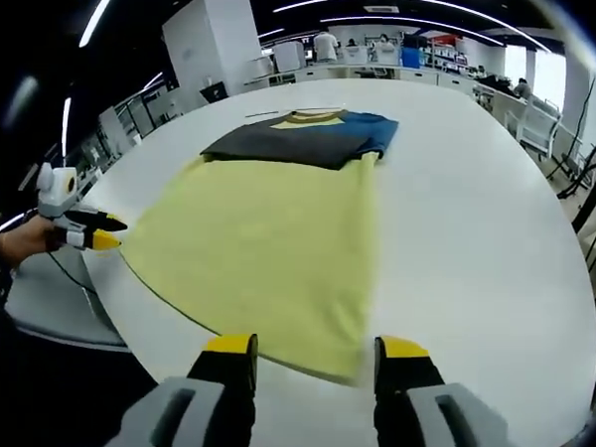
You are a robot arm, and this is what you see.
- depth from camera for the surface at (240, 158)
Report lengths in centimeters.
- 32.6 cm
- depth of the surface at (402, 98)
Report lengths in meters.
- 0.462 m
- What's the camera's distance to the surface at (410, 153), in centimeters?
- 24.2 cm
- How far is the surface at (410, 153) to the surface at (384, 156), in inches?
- 1.6 in
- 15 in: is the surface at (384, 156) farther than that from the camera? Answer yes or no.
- no
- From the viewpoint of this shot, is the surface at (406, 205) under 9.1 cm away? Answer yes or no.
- no
